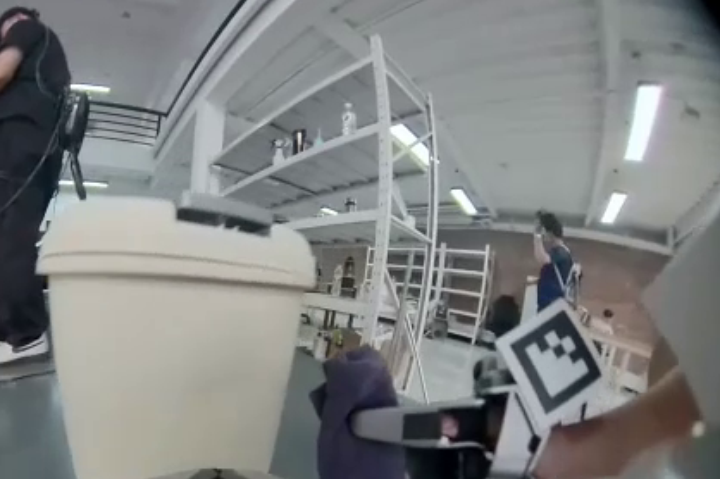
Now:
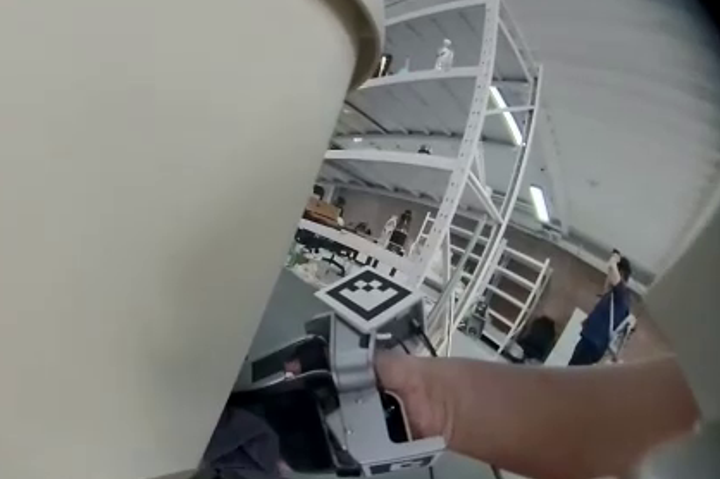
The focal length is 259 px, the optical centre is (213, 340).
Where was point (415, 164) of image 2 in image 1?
[345, 222]
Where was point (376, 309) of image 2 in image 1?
moved
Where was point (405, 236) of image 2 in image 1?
[353, 280]
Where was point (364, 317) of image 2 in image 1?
moved
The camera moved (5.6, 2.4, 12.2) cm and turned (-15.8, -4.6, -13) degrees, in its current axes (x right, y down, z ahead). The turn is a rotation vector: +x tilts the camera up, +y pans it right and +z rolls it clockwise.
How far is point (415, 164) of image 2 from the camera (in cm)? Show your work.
Match in image 1: (345, 222)
Lens distortion: too large to triangulate
Depth ≈ 74.4 cm
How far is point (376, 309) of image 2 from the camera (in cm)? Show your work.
Match in image 1: it moved, so can't triangulate
Depth ≈ 17.2 cm
